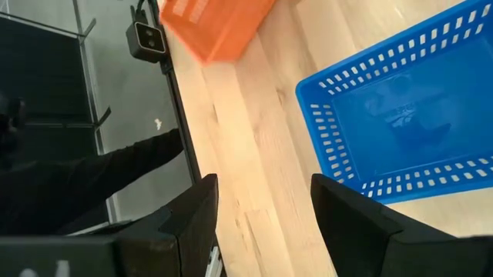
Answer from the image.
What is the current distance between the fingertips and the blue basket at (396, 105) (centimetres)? 17.9 cm.
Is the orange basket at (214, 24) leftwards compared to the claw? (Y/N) Y
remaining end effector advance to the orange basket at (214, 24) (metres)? About 0.277 m, forward only.
